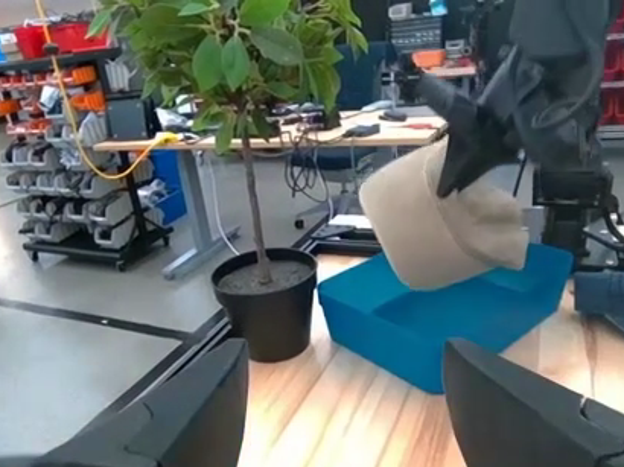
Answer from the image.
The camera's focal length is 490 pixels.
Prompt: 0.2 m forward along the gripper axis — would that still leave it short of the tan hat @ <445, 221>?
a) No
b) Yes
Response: b)

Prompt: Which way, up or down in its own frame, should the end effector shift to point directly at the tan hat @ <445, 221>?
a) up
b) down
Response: b)

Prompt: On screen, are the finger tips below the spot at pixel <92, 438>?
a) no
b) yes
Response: a)

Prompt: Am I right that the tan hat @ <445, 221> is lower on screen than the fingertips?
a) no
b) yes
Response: a)

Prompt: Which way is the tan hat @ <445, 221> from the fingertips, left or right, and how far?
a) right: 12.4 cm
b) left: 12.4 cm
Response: a)

